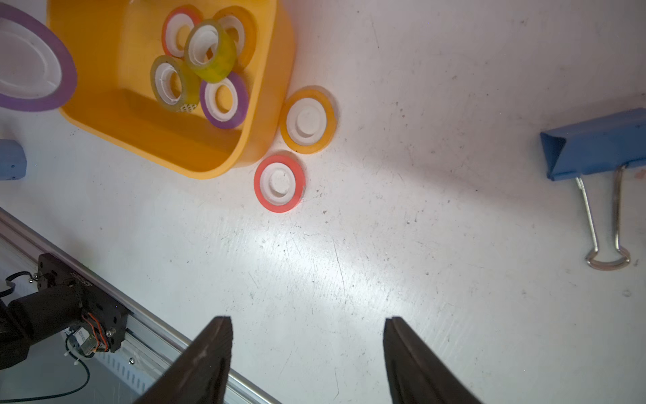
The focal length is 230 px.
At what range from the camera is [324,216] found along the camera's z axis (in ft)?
0.732

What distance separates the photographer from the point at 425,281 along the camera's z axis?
7.91 inches

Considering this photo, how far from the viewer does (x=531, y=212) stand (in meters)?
0.173

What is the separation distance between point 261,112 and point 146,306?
31.2cm

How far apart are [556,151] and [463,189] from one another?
0.059 meters

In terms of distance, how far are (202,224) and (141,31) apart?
0.732 feet

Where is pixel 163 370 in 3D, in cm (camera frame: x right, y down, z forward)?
(-21.1, 21.9, 31.4)

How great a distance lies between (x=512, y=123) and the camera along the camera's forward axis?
170 millimetres

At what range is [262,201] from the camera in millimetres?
233

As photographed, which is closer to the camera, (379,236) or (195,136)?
(379,236)

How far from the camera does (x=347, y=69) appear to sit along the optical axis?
20.1 cm

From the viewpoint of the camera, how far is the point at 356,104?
7.96 inches

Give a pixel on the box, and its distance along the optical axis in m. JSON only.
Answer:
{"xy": [265, 115], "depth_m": 0.188}

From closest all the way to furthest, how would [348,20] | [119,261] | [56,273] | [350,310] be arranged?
[348,20] < [350,310] < [119,261] < [56,273]

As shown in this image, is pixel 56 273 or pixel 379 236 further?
pixel 56 273

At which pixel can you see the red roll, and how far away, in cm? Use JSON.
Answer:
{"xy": [279, 184], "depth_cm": 23.1}

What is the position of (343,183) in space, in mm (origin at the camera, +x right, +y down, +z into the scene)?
(27, -16, 214)

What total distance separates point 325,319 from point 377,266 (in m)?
0.079

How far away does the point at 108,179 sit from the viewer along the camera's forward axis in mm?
310
